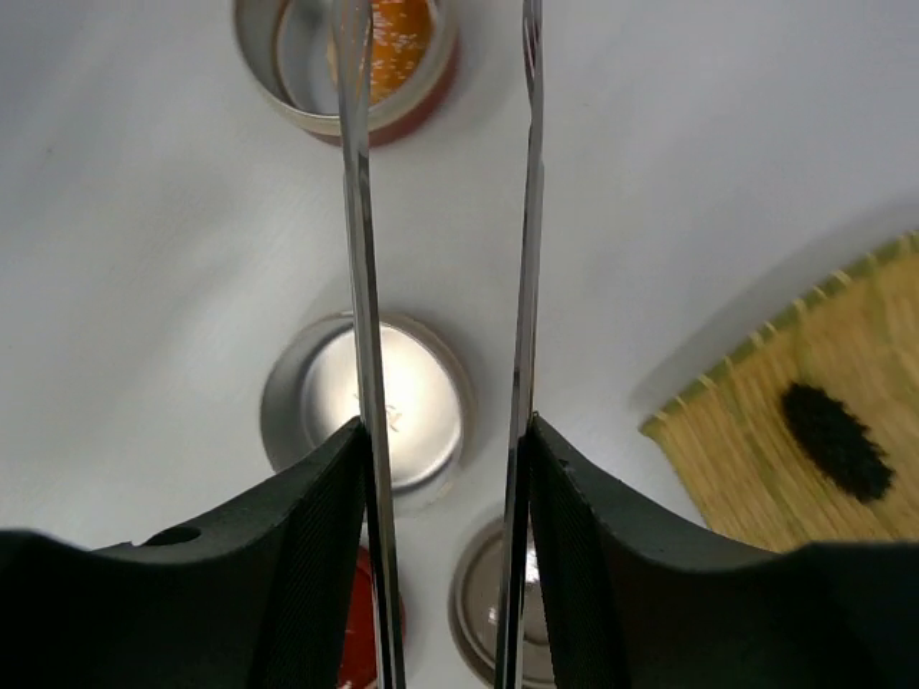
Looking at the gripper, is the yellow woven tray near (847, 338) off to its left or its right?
right
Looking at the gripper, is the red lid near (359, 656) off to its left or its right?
left
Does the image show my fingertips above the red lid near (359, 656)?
Yes.
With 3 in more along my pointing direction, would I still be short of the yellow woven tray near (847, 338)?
Yes.
